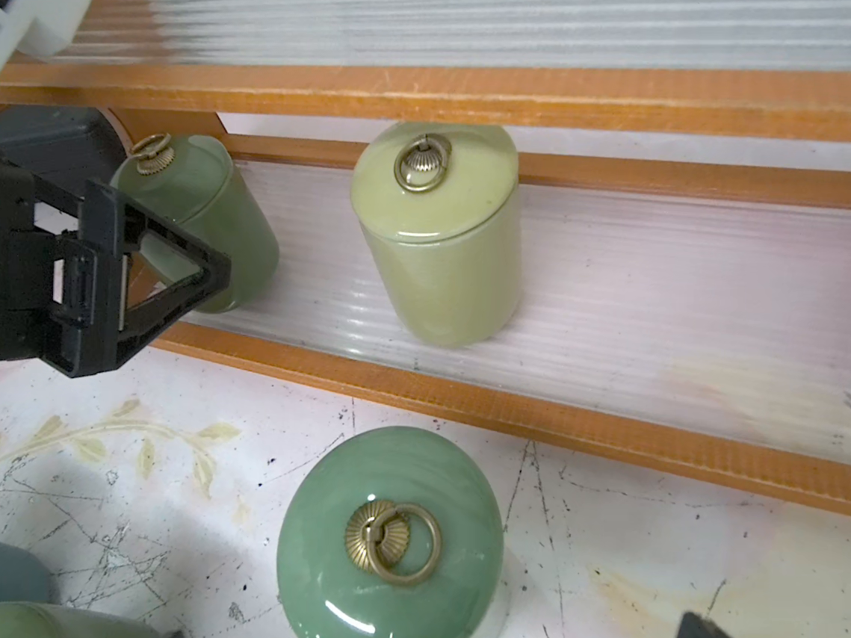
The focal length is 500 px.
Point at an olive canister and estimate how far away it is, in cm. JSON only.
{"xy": [434, 175], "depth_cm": 21.6}
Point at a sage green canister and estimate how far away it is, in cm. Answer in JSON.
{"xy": [180, 178], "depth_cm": 27.0}
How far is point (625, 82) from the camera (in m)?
0.149
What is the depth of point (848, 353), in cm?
25.6
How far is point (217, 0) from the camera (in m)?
0.241
